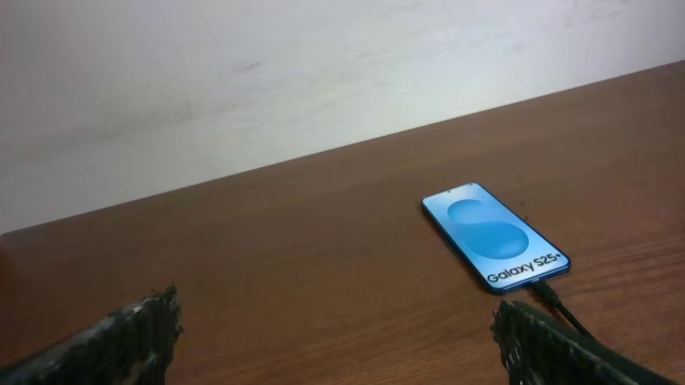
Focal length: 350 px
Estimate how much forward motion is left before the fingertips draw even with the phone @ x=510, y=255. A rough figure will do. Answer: 19 centimetres.
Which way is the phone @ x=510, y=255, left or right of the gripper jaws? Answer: Right.
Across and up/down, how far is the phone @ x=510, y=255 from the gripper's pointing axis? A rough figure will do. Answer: Right 15 centimetres, then down 12 centimetres.
